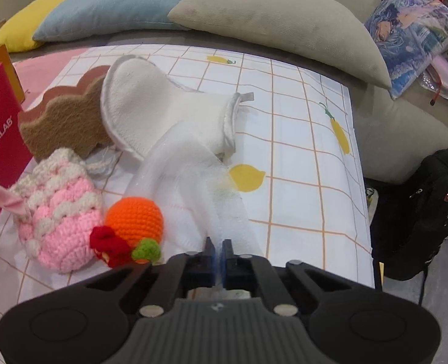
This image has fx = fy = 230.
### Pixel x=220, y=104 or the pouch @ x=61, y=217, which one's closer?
The pouch @ x=61, y=217

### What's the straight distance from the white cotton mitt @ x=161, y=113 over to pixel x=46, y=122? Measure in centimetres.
11 cm

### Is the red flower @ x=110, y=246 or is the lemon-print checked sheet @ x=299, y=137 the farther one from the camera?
The lemon-print checked sheet

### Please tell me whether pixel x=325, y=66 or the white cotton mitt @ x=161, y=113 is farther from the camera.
Pixel x=325, y=66

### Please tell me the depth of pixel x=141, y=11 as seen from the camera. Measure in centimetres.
35 cm

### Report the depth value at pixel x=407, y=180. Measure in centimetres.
51 cm

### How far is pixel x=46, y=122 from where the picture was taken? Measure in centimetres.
14 cm

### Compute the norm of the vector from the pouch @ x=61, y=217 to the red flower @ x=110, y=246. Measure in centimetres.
5 cm

